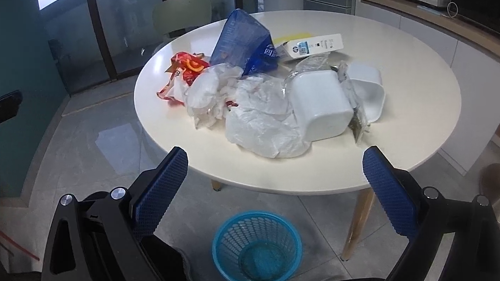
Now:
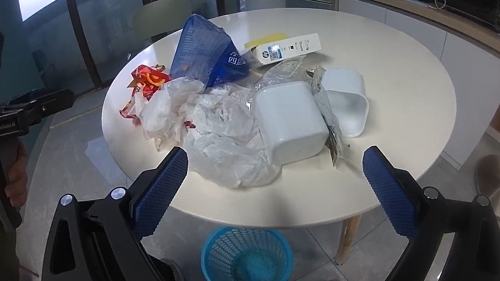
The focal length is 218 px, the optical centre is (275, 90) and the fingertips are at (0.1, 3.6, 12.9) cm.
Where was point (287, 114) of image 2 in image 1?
[320, 95]
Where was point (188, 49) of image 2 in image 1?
[228, 40]
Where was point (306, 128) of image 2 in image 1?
[336, 107]
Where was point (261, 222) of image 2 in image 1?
[295, 188]
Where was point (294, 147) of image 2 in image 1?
[325, 123]
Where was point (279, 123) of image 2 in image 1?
[314, 102]
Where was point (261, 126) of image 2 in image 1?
[296, 106]
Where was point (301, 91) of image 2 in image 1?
[331, 78]
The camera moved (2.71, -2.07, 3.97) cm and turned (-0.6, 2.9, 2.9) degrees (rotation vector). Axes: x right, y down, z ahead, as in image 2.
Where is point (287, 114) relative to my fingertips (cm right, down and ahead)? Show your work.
Same point in image 1: (320, 95)
Lens distortion: small
Corrected for the turn = (320, 95) rotated by (0.6, -2.9, -2.9) degrees = (309, 91)
Parallax in y = 91 - 114 = -23 px
Pixels from centre = 91 - 90 = 1 px
Depth = (focal length * move down - pixels from centre * move ahead) / parallax = (218 * (-2.07) - 1 * 3.97) / (-23) = (-451.26 - 3.97) / (-23) = -455.23 / (-23) = 19.8 cm
Right of the camera = (x - centre x) * depth / focal length = (287 - 275) * 19.8 / 218 = 1.1 cm
Down from the camera = (y - centre y) * depth / focal length = (114 - 90) * 19.8 / 218 = 2.2 cm
From the fingertips = (right, down, depth) - fingertips = (1.1, 2.2, 19.8) - (0.1, 3.6, 12.9) = (1.0, -1.4, 6.9) cm
Would closing now pinch that exact spot? no
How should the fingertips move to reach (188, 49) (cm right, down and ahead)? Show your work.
Same point in image 1: (228, 40)
Lens distortion: too large to triangulate
Depth by eye: about 26.8 cm
Right of the camera: about -11.5 cm
Down from the camera: about -5.3 cm
From the fingertips = (right, down, depth) - fingertips = (-11.5, -5.3, 26.8) - (0.1, 3.6, 12.9) = (-11.6, -8.9, 13.9) cm
Would closing now pinch that exact spot? no
